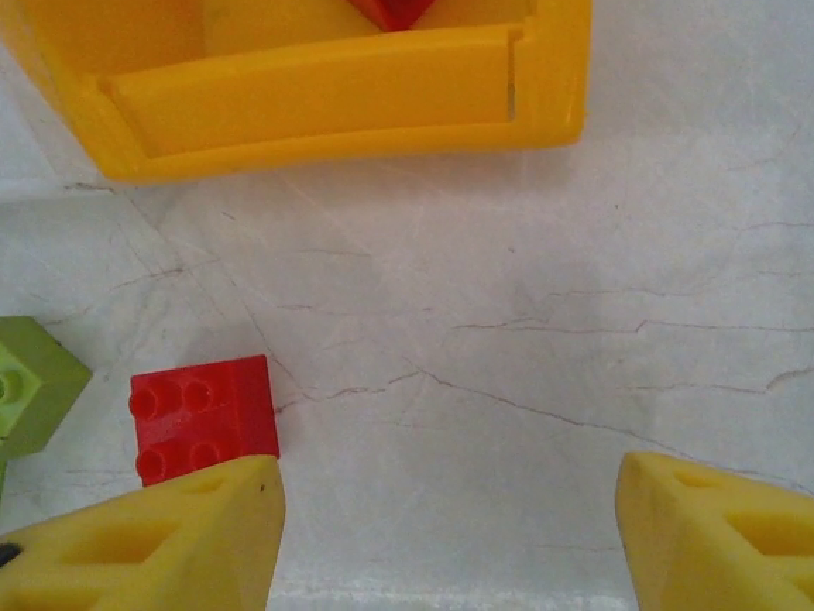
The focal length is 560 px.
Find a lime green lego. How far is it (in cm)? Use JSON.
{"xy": [40, 378], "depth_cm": 15.8}
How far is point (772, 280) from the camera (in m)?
0.141
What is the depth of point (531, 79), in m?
0.114
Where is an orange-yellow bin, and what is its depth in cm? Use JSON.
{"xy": [234, 92], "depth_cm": 12.4}
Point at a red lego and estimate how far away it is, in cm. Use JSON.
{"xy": [206, 414], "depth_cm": 14.6}
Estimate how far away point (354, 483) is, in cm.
15.9
